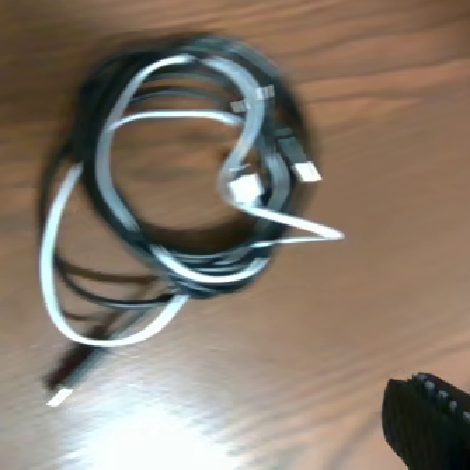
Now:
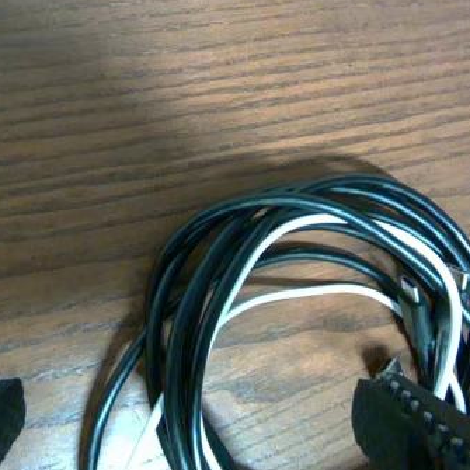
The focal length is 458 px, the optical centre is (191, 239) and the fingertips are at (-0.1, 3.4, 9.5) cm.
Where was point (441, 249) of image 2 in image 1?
[259, 75]
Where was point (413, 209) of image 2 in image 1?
[245, 54]
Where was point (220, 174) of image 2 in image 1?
[118, 43]
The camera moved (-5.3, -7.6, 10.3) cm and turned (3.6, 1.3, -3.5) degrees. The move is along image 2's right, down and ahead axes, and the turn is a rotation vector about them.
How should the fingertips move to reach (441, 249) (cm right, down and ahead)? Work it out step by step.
Same point in image 1: (259, 75)
Lens distortion: small
With the camera's turn undone = (259, 75) rotated by (-3.6, -1.3, 3.5) degrees = (256, 111)
Parallax in x = 256 − 441 = -185 px
Pixels from centre = 256 − 191 = 65 px
Depth = (focal length × move right − pixels from centre × move ahead) ÷ parallax = (458 × (-5.3) − 65 × 10.3) ÷ (-185) = (-2427.4 − 669.5) ÷ (-185) = -3096.9 ÷ (-185) = 16.7 cm
Right of the camera = (x − centre x) × depth ÷ focal length = (441 − 191) × 16.7 ÷ 458 = 9.1 cm
Down from the camera = (y − centre y) × depth ÷ focal length = (249 − 239) × 16.7 ÷ 458 = 0.4 cm
From the fingertips = (right, down, depth) − fingertips = (9.1, 0.4, 16.7) − (-0.1, 3.4, 9.5) = (9.2, -3.0, 7.2) cm
Is that point where the fingertips would close? no
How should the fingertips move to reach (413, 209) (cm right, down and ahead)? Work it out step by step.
Same point in image 1: (245, 54)
Lens distortion: small
With the camera's turn undone = (245, 54) rotated by (-3.6, -1.3, 3.5) degrees = (243, 90)
Parallax in x = 243 − 413 = -170 px
Pixels from centre = 243 − 191 = 52 px
Depth = (focal length × move right − pixels from centre × move ahead) ÷ parallax = (458 × (-5.3) − 52 × 10.3) ÷ (-170) = (-2427.4 − 535.6) ÷ (-170) = -2963 ÷ (-170) = 17.4 cm
Right of the camera = (x − centre x) × depth ÷ focal length = (413 − 191) × 17.4 ÷ 458 = 8.4 cm
Down from the camera = (y − centre y) × depth ÷ focal length = (209 − 239) × 17.4 ÷ 458 = -1.1 cm
From the fingertips = (right, down, depth) − fingertips = (8.4, -1.1, 17.4) − (-0.1, 3.4, 9.5) = (8.5, -4.5, 7.9) cm
Is that point where the fingertips would close? no
